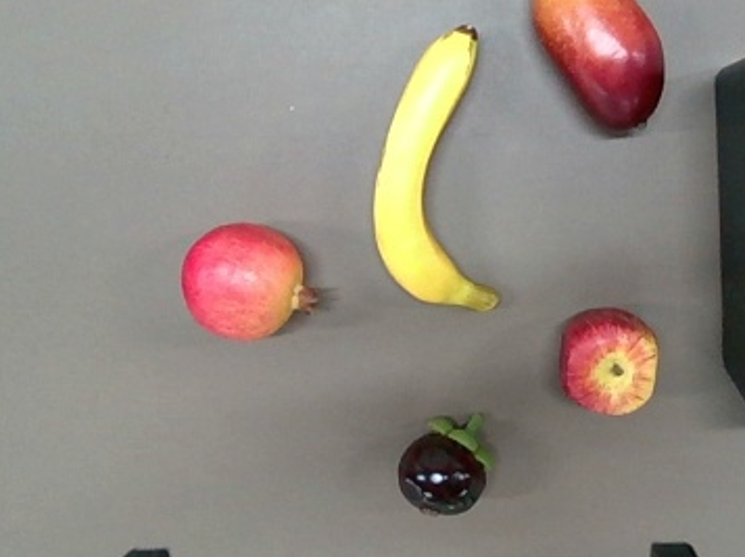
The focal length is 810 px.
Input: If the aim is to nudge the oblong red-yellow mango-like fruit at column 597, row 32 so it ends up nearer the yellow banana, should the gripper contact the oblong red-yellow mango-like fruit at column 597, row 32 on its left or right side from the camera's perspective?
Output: Right.
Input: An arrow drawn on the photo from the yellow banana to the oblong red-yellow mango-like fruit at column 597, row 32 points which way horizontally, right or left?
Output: Right.
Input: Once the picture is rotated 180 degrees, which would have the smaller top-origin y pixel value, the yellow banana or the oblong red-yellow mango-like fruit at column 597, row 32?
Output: The yellow banana.
